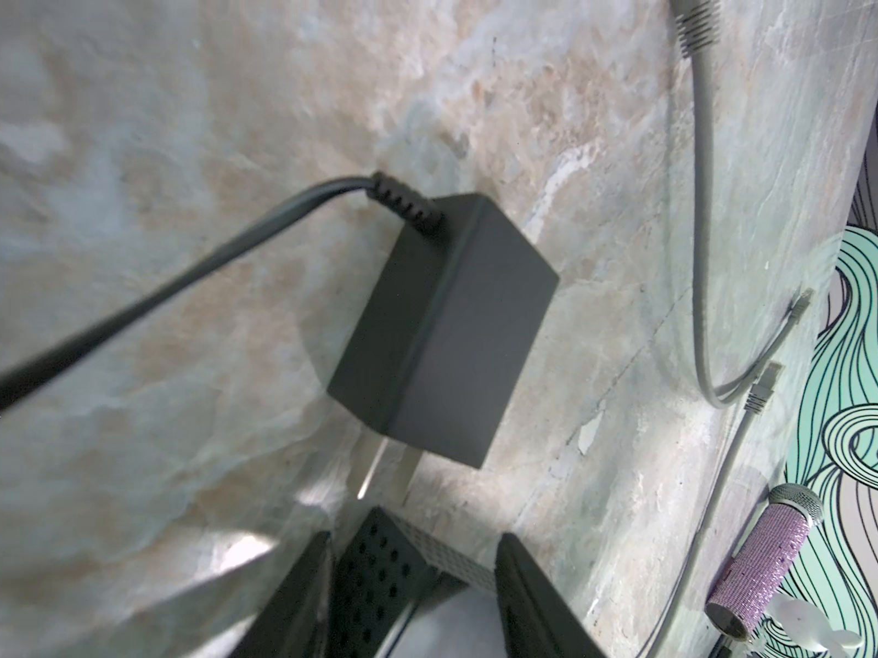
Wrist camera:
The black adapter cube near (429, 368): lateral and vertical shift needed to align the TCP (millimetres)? The offset is 4 mm right and 50 mm up.
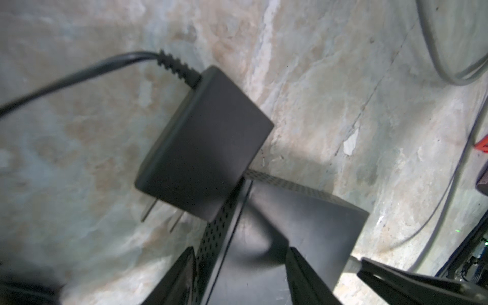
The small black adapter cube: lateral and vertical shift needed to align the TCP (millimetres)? The offset is 11 mm left and 62 mm up.
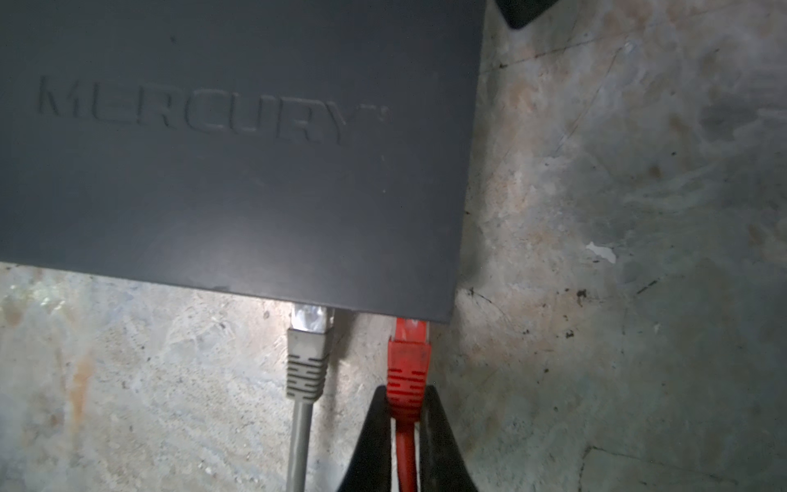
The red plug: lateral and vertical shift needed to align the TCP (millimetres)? The offset is 1 mm right and 12 mm up.
